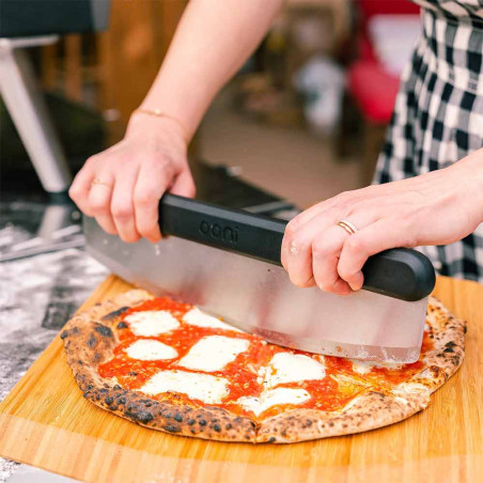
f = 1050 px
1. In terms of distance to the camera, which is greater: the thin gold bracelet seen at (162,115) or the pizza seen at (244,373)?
thin gold bracelet
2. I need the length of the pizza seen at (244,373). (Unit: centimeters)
29
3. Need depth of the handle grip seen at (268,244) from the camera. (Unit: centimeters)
81
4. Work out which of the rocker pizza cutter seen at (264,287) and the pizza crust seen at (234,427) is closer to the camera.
pizza crust
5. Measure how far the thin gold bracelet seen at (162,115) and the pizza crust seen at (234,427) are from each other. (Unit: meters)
0.33
